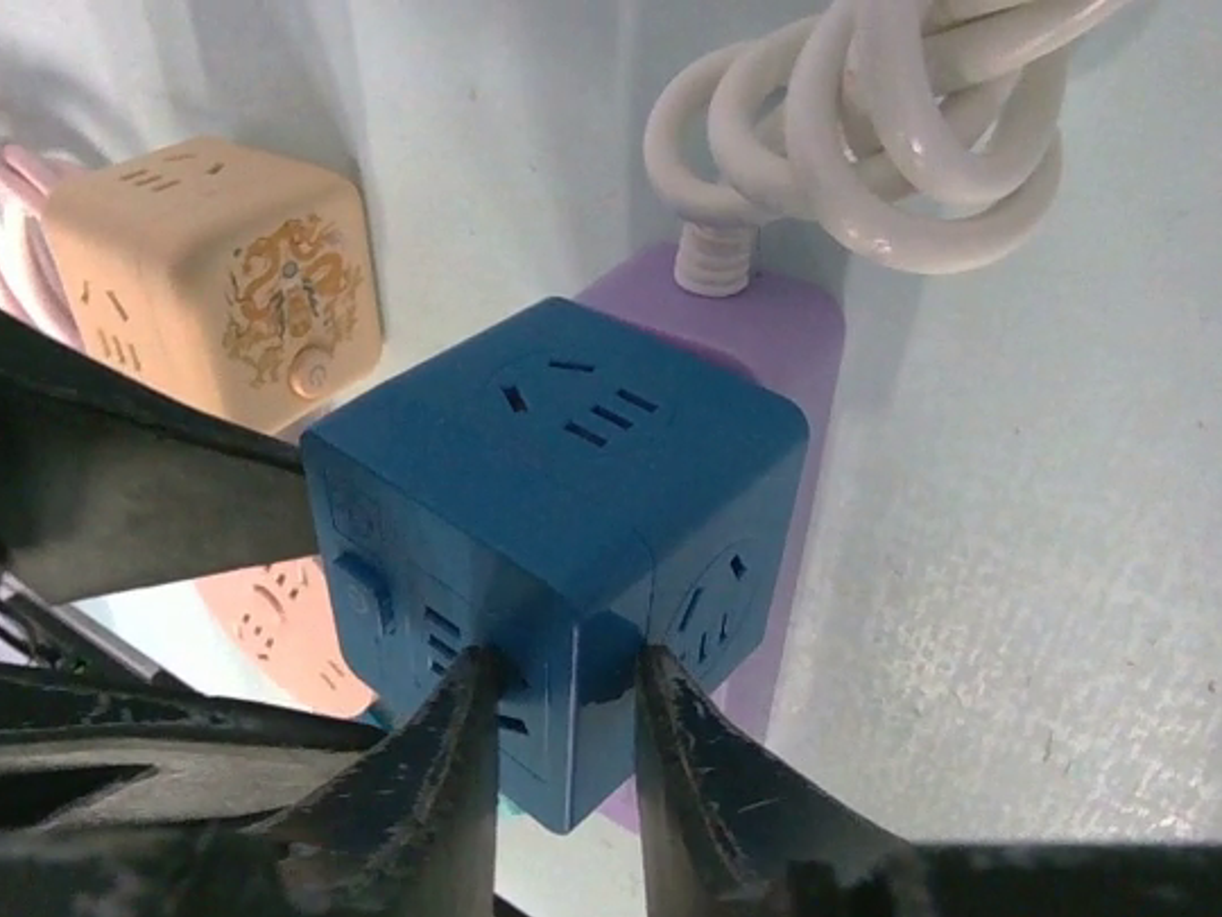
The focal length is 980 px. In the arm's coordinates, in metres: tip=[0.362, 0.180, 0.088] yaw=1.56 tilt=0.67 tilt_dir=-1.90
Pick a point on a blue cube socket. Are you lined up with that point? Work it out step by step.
Blue cube socket: at (555, 481)
Spot straight below the gripper: (568, 662)
Error right in the picture ≈ -0.010 m
Error up in the picture ≈ 0.025 m
Picture right, in the arm's axes = (cos(yaw), sin(yaw)) = (cos(1.56), sin(1.56)) = (0.011, 1.000)
Picture up, in the arm's axes = (-sin(yaw), cos(yaw)) = (-1.000, 0.011)
Move = error right × picture right + error up × picture up = -0.010 × (0.011, 1.000) + 0.025 × (-1.000, 0.011) = (-0.025, -0.010) m
Target = tip + move = (0.362, 0.180) + (-0.025, -0.010) = (0.337, 0.170) m
Distance to move = √((-0.025)² + (-0.010)²) = 0.027 m
Lined up (within 0.02 m)? 0.027 ≥ 0.02, so no
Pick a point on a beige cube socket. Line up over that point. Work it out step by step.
Beige cube socket: at (209, 243)
Spot straight below the gripper: (568, 662)
Error right in the picture ≈ -0.125 m
Error up in the picture ≈ 0.027 m
Picture right, in the arm's axes = (cos(yaw), sin(yaw)) = (cos(1.56), sin(1.56)) = (0.011, 1.000)
Picture up, in the arm's axes = (-sin(yaw), cos(yaw)) = (-1.000, 0.011)
Move = error right × picture right + error up × picture up = -0.125 × (0.011, 1.000) + 0.027 × (-1.000, 0.011) = (-0.028, -0.125) m
Target = tip + move = (0.362, 0.180) + (-0.028, -0.125) = (0.334, 0.055) m
Distance to move = √((-0.028)² + (-0.125)²) = 0.128 m
Lined up before moving (within 0.02 m)? 0.128 ≥ 0.02, so no
